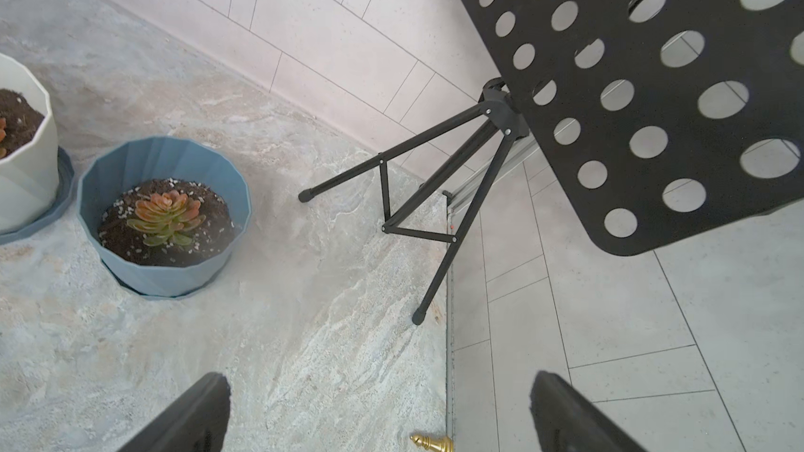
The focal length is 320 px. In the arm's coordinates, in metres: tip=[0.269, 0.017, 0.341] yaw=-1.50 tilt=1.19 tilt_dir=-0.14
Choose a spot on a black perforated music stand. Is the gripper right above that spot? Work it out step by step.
Black perforated music stand: at (649, 67)
Where the gripper would land: (221, 450)
Offset right in the picture ≈ 0.186 m
Offset up in the picture ≈ 0.208 m
Picture right, in the arm's axes = (cos(yaw), sin(yaw)) = (cos(-1.50), sin(-1.50)) = (0.071, -0.997)
Picture up, in the arm's axes = (-sin(yaw), cos(yaw)) = (0.997, 0.071)
Move = offset right × picture right + offset up × picture up = 0.186 × (0.071, -0.997) + 0.208 × (0.997, 0.071) = (0.221, -0.171) m
New position = tip + move = (0.269, 0.017) + (0.221, -0.171) = (0.490, -0.154) m
Distance to move = √(0.221² + (-0.171)²) = 0.279 m
Lined up (within 0.02 m)? 0.279 ≥ 0.02, so no
